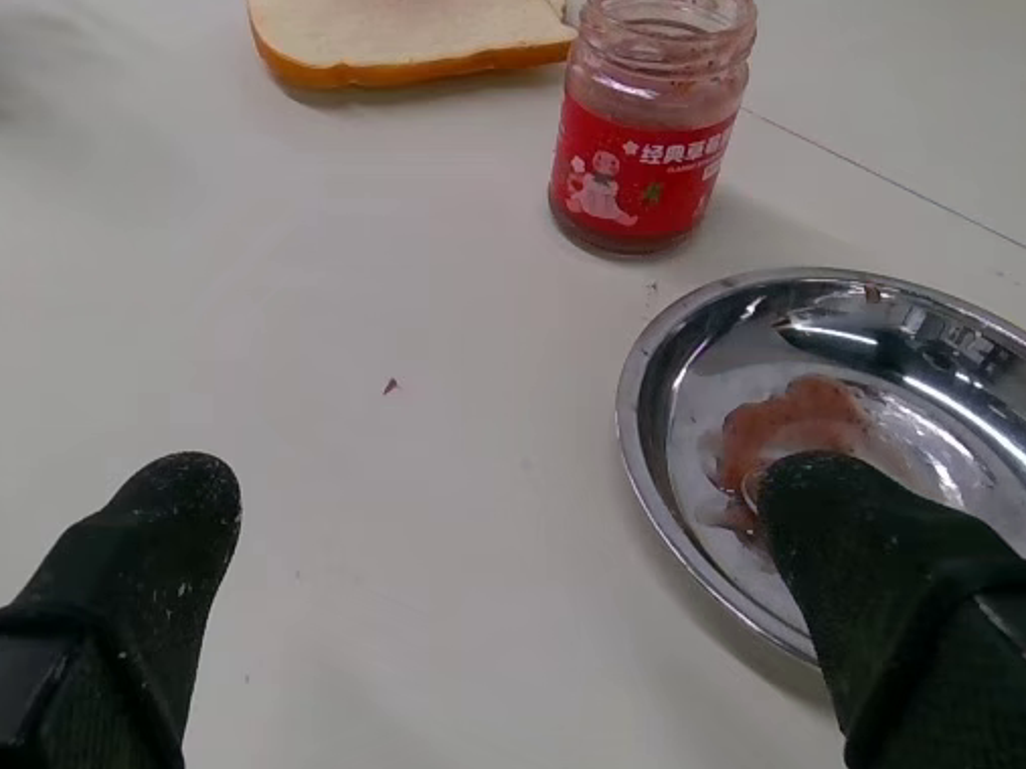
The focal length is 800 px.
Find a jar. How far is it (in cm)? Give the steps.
Pixel: (650, 112)
Opposite edges: (565, 87), (730, 128)
Apparent size = √((730 − 565)² + (128 − 87)²) = 170 px
Actual size ≈ 5.5 cm
Depth = focal length × actual size ÷ apparent size = 800 × 5.5 ÷ 170 = 25.9 cm
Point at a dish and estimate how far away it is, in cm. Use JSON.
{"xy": [915, 375], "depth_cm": 24.5}
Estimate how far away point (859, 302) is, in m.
0.249
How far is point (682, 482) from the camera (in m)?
0.220
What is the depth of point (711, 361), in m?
0.245
